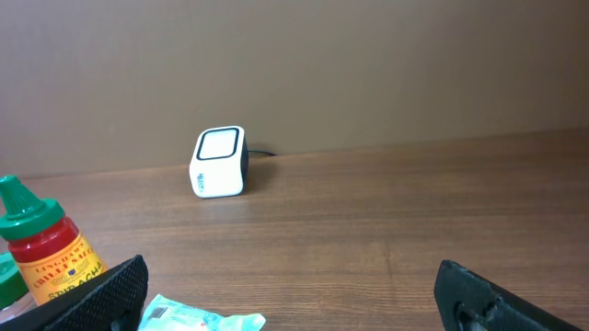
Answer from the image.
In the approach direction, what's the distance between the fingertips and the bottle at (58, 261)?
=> Around 10.7 cm.
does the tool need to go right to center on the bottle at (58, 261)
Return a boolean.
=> False
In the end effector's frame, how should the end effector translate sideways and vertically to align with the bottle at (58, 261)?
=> Left by 18.5 cm; down by 9.6 cm.
